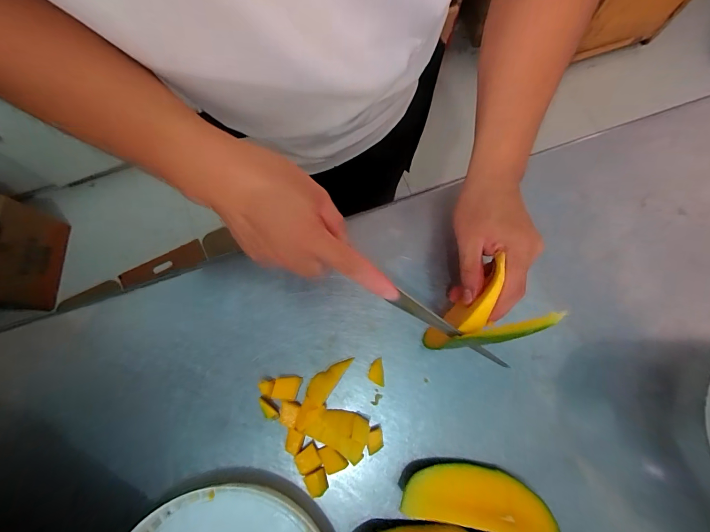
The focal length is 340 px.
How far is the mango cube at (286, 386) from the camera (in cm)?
32.7
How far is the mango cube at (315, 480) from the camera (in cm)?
30.7
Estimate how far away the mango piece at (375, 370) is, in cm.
33.5
